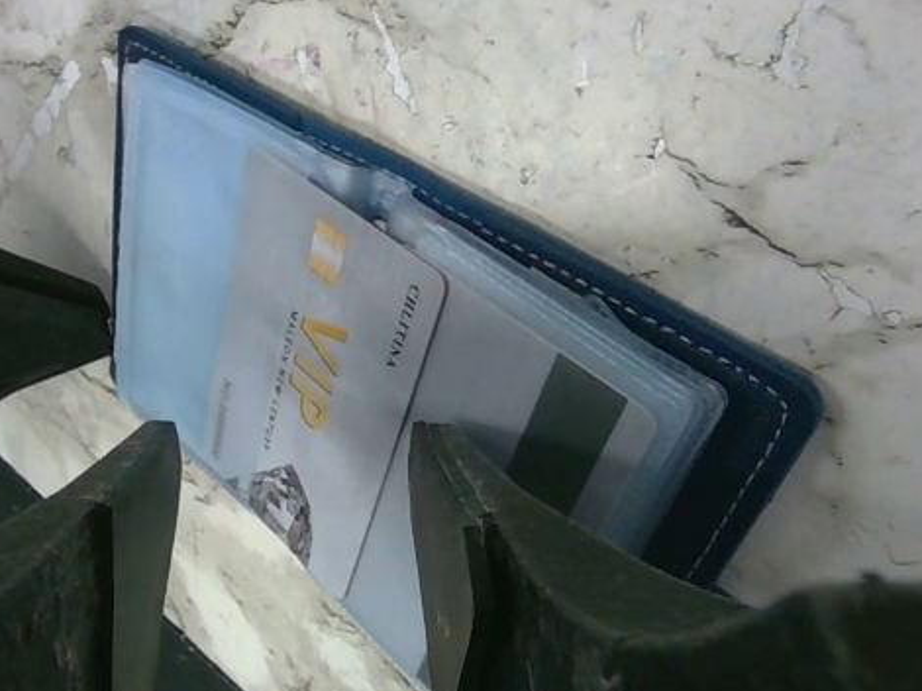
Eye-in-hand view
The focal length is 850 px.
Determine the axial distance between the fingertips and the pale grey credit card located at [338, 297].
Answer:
About 0.028 m
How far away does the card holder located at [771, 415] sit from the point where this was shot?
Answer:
About 0.119 m
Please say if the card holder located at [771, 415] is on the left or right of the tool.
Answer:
Right
